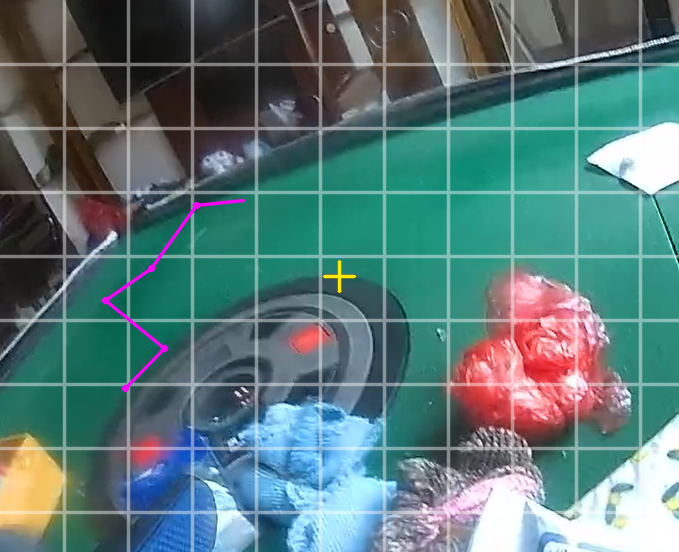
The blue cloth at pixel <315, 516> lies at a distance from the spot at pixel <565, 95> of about 0.49 meters.
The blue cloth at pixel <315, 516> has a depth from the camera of 0.18 meters.
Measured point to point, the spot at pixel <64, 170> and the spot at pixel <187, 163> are 0.80 meters apart.
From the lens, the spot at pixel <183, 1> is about 2.28 meters away.
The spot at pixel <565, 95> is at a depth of 0.52 meters.
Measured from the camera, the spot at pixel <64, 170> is 2.98 meters away.
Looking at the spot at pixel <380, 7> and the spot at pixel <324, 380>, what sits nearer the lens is the spot at pixel <324, 380>.
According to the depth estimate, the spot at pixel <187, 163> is 2.82 meters from the camera.
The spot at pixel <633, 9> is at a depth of 1.80 meters.
